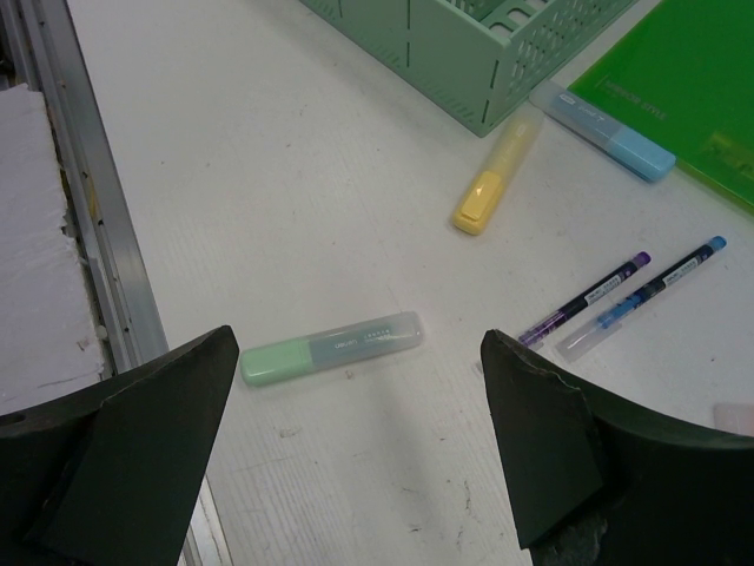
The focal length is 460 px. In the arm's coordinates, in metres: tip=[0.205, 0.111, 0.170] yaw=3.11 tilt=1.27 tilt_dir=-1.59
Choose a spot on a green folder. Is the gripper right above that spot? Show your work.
Green folder: pixel (676, 79)
Spot straight below the gripper: (373, 407)
Gap right in the picture ≈ 0.239 m
Gap up in the picture ≈ 0.255 m
Picture right, in the arm's axes = (cos(yaw), sin(yaw)) = (cos(3.11), sin(3.11)) = (-1.000, 0.032)
Picture up, in the arm's axes = (-sin(yaw), cos(yaw)) = (-0.032, -1.000)
Move = gap right × picture right + gap up × picture up = 0.239 × (-1.000, 0.032) + 0.255 × (-0.032, -1.000) = (-0.247, -0.247) m
New position = tip + move = (0.205, 0.111) + (-0.247, -0.247) = (-0.042, -0.136) m
Distance to move = √((-0.247)² + (-0.247)²) = 0.349 m
Lined up (within 0.02 m)? 0.349 ≥ 0.02, so no
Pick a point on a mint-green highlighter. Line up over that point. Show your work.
Mint-green highlighter: pixel (276, 362)
Spot straight below the gripper: (373, 407)
Gap right in the picture ≈ -0.063 m
Gap up in the picture ≈ 0.026 m
Picture right, in the arm's axes = (cos(yaw), sin(yaw)) = (cos(3.11), sin(3.11)) = (-1.000, 0.032)
Picture up, in the arm's axes = (-sin(yaw), cos(yaw)) = (-0.032, -1.000)
Move = gap right × picture right + gap up × picture up = -0.063 × (-1.000, 0.032) + 0.026 × (-0.032, -1.000) = (0.062, -0.028) m
New position = tip + move = (0.205, 0.111) + (0.062, -0.028) = (0.267, 0.083) m
Distance to move = √(0.062² + (-0.028)²) = 0.068 m
Lined up already (within 0.02 m)? 0.068 ≥ 0.02, so no
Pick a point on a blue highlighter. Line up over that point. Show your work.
Blue highlighter: pixel (621, 142)
Spot straight below the gripper: (373, 407)
Gap right in the picture ≈ 0.181 m
Gap up in the picture ≈ 0.188 m
Picture right, in the arm's axes = (cos(yaw), sin(yaw)) = (cos(3.11), sin(3.11)) = (-1.000, 0.032)
Picture up, in the arm's axes = (-sin(yaw), cos(yaw)) = (-0.032, -1.000)
Move = gap right × picture right + gap up × picture up = 0.181 × (-1.000, 0.032) + 0.188 × (-0.032, -1.000) = (-0.187, -0.182) m
New position = tip + move = (0.205, 0.111) + (-0.187, -0.182) = (0.018, -0.071) m
Distance to move = √((-0.187)² + (-0.182)²) = 0.261 m
Lined up already (within 0.02 m)? 0.261 ≥ 0.02, so no
